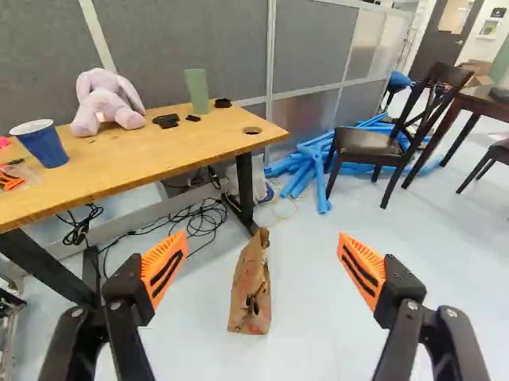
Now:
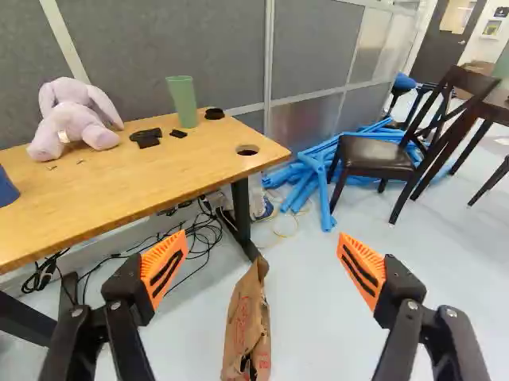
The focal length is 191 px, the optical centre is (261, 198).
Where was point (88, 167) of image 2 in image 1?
[121, 142]
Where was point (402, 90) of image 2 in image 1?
[397, 88]
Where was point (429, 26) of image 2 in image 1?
[427, 26]
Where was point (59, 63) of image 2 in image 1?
[92, 56]
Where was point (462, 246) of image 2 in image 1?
[448, 228]
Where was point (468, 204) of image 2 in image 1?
[456, 192]
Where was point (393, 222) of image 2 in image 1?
[384, 207]
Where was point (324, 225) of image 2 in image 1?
[321, 207]
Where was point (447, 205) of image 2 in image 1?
[436, 194]
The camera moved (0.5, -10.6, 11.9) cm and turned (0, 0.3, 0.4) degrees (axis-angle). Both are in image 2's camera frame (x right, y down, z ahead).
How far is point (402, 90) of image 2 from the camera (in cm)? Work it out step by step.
Same point in image 1: (397, 88)
Lens distortion: small
Without the rotation = (397, 88) rotated by (0, -0.3, -0.4) degrees = (395, 87)
Shift in x = 395 − 402 = -7 px, too small to triangulate
Depth by eye ≈ 225.9 cm
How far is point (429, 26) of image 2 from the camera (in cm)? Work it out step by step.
Same point in image 1: (427, 26)
Lens distortion: too large to triangulate
Depth by eye ≈ 473.6 cm
